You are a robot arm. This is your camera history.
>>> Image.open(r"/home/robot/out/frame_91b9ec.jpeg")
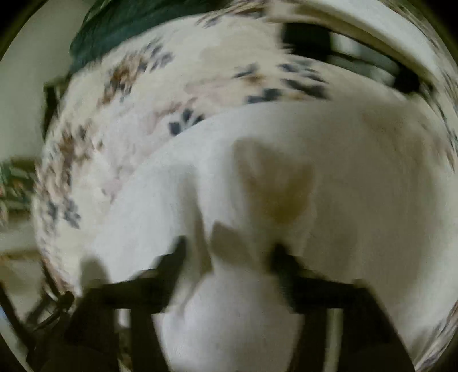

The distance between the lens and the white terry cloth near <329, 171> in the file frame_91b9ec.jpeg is 0.103 meters.
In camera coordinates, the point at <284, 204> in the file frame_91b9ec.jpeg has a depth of 0.103 meters.
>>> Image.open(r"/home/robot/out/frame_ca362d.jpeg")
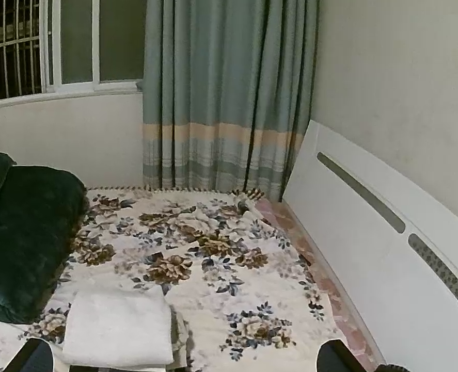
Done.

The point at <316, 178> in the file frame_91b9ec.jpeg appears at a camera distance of 0.103 meters.
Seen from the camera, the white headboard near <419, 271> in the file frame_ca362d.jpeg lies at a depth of 0.820 meters.
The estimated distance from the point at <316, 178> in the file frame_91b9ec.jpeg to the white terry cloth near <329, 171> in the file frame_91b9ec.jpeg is 0.012 meters.
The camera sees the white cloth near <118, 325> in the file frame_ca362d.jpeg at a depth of 0.645 meters.
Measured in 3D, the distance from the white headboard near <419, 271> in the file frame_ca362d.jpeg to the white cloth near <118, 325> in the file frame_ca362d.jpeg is 0.859 meters.
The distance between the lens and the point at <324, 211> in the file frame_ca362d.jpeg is 1.406 meters.
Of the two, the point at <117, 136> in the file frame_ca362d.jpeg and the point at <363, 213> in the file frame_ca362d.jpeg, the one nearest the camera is the point at <363, 213> in the file frame_ca362d.jpeg.
